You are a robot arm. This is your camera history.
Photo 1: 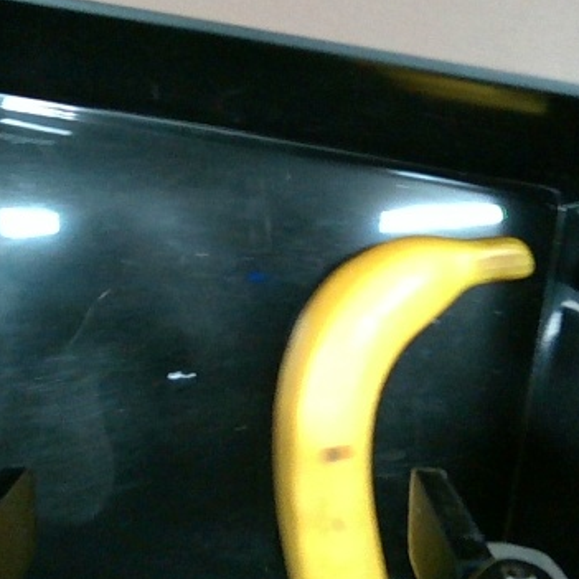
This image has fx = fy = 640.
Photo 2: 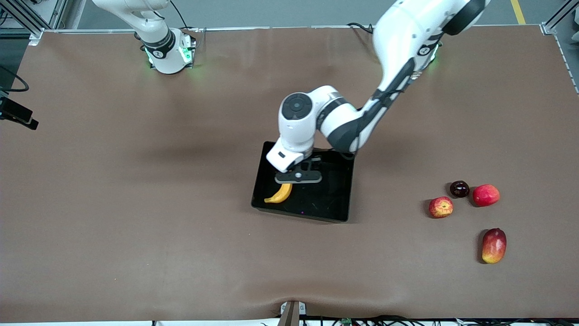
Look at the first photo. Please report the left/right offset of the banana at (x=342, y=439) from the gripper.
Roughly 1.6 inches right.
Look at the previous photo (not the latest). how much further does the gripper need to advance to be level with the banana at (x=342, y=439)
2.8 inches from the fingertips.
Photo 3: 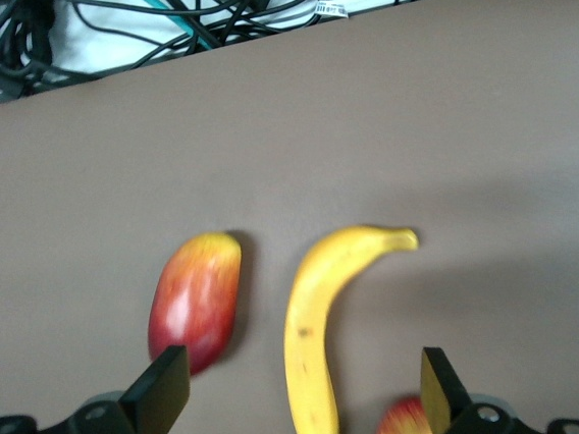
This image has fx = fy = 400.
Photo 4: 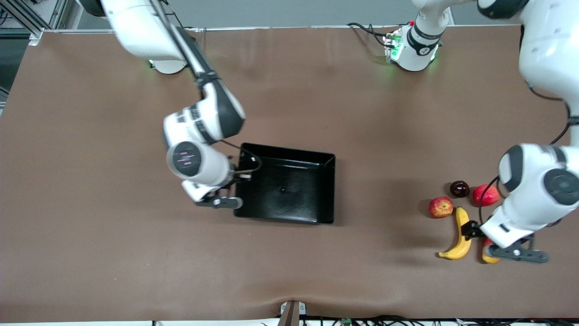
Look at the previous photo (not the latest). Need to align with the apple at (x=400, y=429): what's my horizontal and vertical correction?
Move 2.3 inches right and 3.7 inches down to align with the apple at (x=400, y=429).
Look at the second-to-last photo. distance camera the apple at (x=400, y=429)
Around 10.8 inches.
